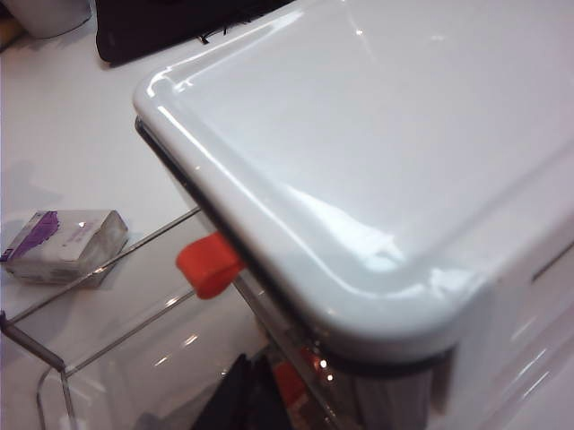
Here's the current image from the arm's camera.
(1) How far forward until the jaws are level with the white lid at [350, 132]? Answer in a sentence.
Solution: Looking down the gripper's axis, the fingertips are behind the white lid at [350, 132] by 3.6 centimetres.
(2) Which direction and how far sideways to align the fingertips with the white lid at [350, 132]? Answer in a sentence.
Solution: Centering the tool tip on the white lid at [350, 132] calls for a sideways translation of 2.3 centimetres to the right.
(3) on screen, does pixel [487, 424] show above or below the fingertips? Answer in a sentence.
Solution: Pixel [487, 424] appears below the fingertips in the photo.
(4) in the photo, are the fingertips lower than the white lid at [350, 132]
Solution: Yes.
